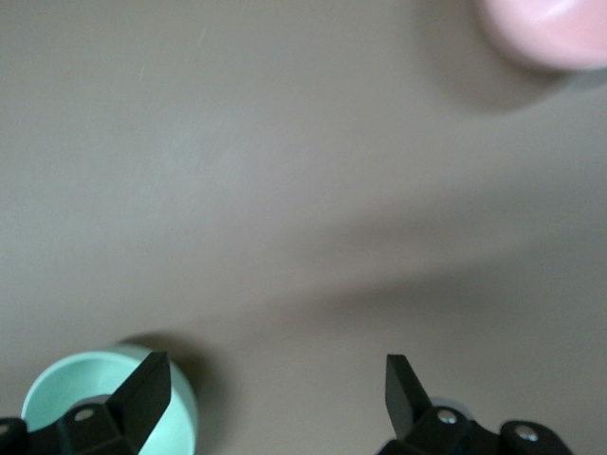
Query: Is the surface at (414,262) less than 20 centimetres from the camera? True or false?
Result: false
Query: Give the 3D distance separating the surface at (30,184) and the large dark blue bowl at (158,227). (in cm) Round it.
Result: no large dark blue bowl visible
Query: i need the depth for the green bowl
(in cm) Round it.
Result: 29
